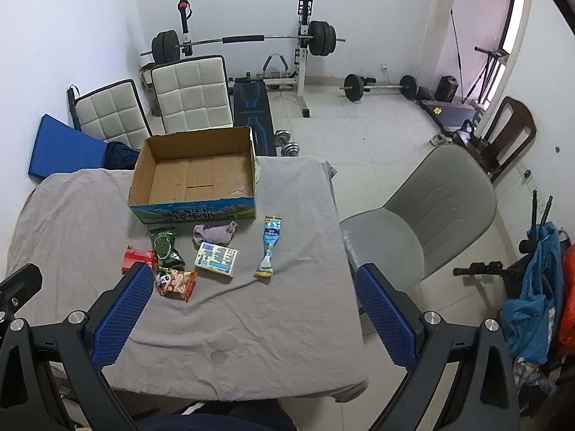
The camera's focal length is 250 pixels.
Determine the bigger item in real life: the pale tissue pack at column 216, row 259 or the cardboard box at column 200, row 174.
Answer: the cardboard box
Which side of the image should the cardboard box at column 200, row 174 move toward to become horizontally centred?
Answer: right
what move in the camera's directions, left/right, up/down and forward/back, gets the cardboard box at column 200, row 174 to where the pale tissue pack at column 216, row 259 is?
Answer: right 7.9 cm, down 21.1 cm, back 19.1 cm
